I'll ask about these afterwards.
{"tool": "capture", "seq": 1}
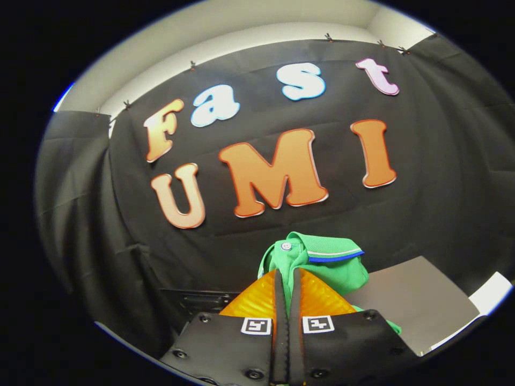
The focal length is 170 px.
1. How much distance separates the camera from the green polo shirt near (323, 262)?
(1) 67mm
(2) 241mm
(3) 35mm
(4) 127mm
(4) 127mm
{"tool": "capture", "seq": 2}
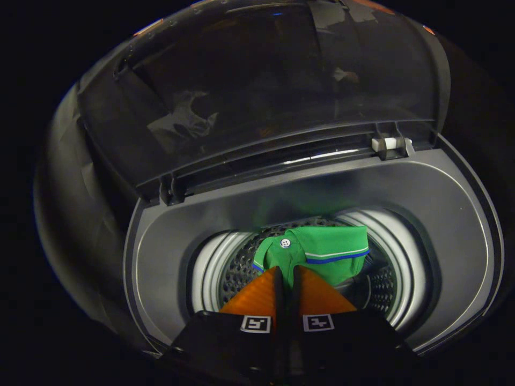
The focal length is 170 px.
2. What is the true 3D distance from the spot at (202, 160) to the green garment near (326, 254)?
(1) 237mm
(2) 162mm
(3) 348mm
(2) 162mm
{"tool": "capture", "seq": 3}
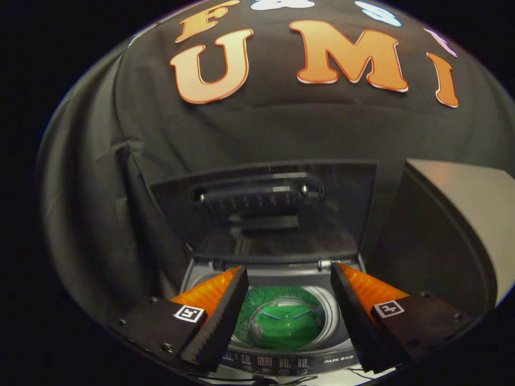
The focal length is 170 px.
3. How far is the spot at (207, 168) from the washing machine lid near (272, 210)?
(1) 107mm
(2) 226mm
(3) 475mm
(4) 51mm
(3) 475mm
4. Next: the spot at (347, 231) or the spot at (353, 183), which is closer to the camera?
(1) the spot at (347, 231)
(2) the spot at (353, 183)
(2) the spot at (353, 183)
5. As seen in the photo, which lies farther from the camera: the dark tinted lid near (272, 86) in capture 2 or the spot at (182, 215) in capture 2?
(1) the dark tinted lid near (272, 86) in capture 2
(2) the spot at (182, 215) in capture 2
(2) the spot at (182, 215) in capture 2
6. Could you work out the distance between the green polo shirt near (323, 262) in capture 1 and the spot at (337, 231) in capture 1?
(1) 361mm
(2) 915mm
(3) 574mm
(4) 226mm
(3) 574mm
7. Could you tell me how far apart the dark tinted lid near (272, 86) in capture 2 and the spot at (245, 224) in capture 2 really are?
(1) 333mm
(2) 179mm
(2) 179mm
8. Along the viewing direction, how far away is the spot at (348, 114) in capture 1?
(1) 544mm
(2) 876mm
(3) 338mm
(1) 544mm
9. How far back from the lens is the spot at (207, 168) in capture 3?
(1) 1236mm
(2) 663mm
(2) 663mm
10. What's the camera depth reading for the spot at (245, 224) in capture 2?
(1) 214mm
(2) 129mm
(1) 214mm
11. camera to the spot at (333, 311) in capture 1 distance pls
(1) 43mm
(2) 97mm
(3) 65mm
(3) 65mm
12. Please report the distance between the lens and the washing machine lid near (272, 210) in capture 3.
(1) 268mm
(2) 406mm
(1) 268mm
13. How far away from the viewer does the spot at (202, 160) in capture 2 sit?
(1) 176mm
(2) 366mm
(1) 176mm
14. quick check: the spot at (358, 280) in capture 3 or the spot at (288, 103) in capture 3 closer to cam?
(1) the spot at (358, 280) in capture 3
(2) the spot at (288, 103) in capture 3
(1) the spot at (358, 280) in capture 3
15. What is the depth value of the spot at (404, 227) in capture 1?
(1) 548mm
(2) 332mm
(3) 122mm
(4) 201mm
(1) 548mm
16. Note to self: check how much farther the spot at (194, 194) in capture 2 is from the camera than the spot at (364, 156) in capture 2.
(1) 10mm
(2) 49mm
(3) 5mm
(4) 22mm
(2) 49mm
